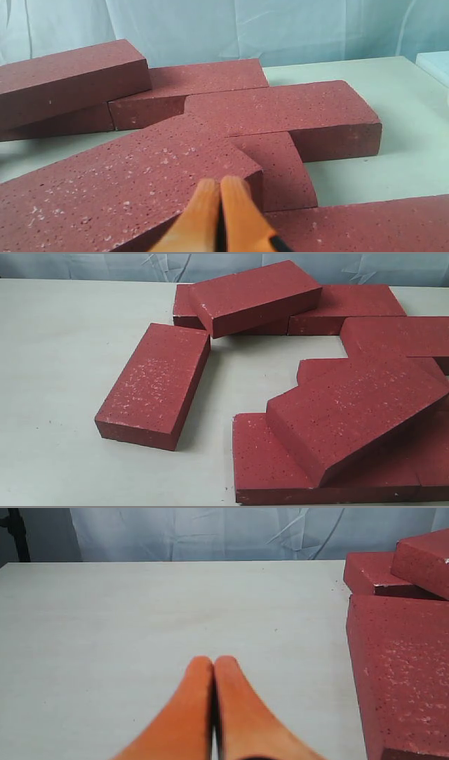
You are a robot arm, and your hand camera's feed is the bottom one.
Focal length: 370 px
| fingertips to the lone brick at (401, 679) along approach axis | 0.176 meters |
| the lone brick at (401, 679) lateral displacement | Right by 0.167 meters |
